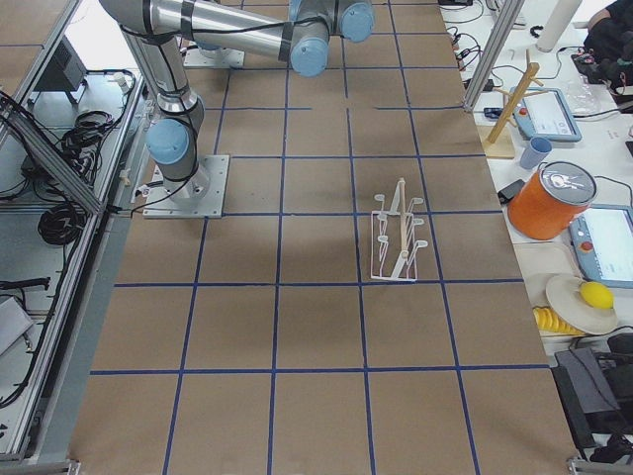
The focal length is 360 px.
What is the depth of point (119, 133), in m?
2.257
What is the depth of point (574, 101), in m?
1.523
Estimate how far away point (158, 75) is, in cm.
97.6
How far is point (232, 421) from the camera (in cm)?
88.8
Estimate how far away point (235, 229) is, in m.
1.154
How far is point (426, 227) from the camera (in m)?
1.148
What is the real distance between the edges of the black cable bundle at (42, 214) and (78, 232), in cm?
23.1
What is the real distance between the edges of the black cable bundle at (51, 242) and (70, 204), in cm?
21.8
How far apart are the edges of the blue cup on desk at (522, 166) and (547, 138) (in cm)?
12.5
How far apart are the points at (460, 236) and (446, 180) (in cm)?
21.3
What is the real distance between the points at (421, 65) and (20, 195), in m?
2.180
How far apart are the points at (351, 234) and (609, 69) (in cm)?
137.4
